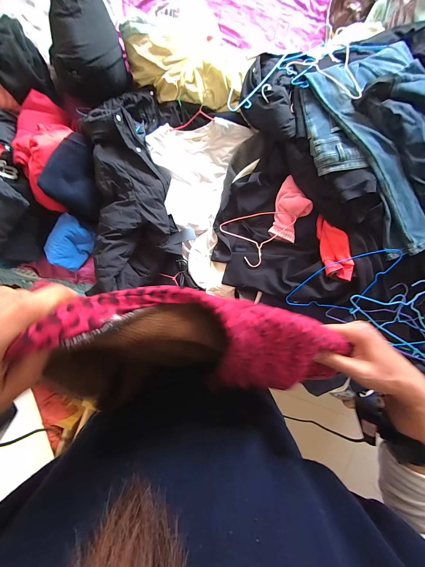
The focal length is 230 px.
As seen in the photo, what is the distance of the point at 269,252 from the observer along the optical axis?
0.88 meters

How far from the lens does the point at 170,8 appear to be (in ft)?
2.68

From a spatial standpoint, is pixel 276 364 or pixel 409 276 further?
pixel 409 276

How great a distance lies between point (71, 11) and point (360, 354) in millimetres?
1162

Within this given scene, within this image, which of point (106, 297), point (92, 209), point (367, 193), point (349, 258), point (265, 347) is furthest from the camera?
point (92, 209)

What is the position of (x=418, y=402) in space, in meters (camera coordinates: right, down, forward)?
(0.260, 0.150, 0.288)

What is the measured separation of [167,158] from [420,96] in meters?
0.78

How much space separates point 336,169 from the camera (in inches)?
27.46

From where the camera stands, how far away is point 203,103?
0.82 m

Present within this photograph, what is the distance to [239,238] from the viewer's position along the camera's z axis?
0.89 m

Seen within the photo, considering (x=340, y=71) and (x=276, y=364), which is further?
(x=340, y=71)

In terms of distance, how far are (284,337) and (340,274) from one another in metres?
0.60

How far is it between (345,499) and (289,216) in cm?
77.0

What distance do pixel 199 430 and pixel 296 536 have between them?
0.16m

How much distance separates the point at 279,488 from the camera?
0.26 m

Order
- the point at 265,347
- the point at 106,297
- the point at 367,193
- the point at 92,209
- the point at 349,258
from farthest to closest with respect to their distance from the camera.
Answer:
the point at 92,209, the point at 349,258, the point at 367,193, the point at 265,347, the point at 106,297

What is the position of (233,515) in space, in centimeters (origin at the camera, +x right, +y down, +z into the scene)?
(2.0, 22.1, 21.7)

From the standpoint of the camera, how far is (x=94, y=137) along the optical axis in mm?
739

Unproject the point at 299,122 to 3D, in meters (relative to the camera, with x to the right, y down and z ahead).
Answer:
(0.281, -0.516, 0.733)

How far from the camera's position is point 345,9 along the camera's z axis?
838 mm

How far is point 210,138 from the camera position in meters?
0.86

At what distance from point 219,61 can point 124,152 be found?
17.22 inches

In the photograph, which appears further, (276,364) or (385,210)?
(385,210)
